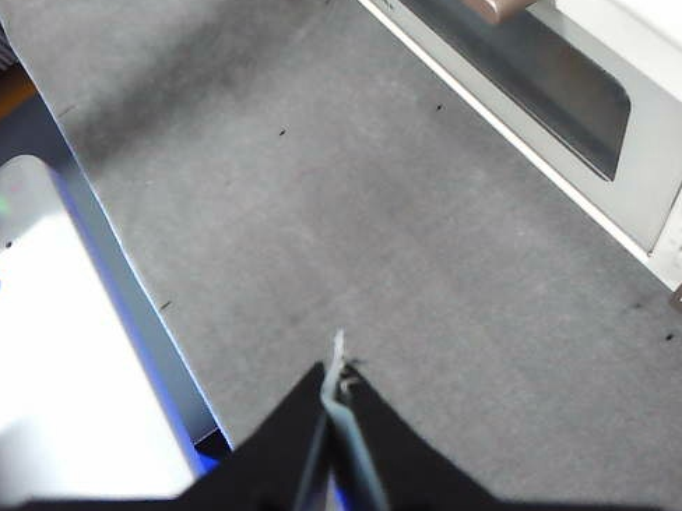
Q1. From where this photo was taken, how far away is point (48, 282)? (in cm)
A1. 48.7 centimetres

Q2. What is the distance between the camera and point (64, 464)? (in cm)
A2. 42.9 centimetres

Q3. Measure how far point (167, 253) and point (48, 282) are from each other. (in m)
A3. 0.100 metres

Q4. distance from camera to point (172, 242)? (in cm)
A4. 47.4 centimetres

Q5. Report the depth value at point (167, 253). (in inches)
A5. 18.6 inches

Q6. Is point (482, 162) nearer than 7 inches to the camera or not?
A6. No

